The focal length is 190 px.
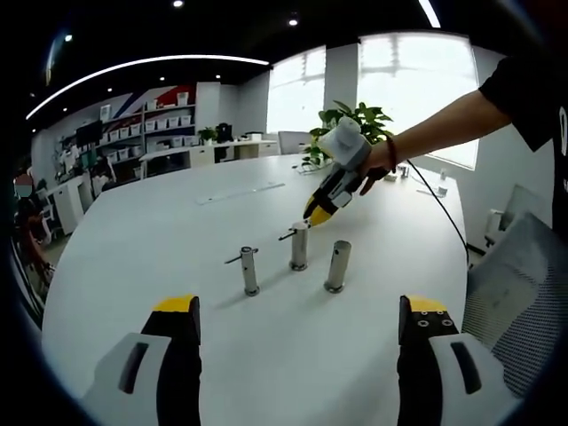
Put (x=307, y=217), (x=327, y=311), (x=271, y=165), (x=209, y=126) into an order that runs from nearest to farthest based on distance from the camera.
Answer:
(x=327, y=311) < (x=307, y=217) < (x=271, y=165) < (x=209, y=126)

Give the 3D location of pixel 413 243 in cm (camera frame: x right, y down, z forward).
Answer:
(23.4, 5.4, 31.9)

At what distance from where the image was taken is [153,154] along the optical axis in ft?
7.73

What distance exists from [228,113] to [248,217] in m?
5.80

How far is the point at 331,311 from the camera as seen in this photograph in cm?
18.8

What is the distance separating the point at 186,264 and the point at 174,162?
4.15 m

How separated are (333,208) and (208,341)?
0.28 m

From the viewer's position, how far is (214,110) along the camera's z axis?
14.792ft

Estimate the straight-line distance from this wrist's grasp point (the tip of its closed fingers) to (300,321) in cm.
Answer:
7.9

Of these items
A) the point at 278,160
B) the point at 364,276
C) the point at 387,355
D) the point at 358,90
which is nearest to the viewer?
the point at 387,355

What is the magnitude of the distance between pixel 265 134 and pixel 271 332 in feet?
15.12

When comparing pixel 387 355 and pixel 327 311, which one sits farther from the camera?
pixel 327 311

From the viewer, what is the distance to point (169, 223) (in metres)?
0.35

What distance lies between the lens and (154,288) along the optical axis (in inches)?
7.26

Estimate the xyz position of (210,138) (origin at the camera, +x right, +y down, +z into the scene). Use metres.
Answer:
(-1.547, -1.432, 2.970)

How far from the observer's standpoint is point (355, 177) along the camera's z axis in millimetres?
291

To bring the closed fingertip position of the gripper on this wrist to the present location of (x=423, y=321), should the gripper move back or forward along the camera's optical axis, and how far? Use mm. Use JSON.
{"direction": "back", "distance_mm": 48}

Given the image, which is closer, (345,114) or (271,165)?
(345,114)

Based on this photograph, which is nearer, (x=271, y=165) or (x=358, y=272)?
(x=358, y=272)

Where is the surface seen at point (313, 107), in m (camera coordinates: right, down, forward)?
(0.337, -2.011, 3.057)

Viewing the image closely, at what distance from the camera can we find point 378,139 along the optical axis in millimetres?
773

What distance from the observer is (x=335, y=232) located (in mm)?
354

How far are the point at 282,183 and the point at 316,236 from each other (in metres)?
0.35

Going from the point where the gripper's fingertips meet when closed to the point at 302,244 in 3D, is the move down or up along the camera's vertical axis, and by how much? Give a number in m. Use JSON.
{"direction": "up", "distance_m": 0.023}

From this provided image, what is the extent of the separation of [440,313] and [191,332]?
5.03 inches

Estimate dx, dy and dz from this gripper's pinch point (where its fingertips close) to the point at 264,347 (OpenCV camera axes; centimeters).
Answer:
(-3.2, 6.5, 2.9)

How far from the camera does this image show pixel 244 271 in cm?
19.0
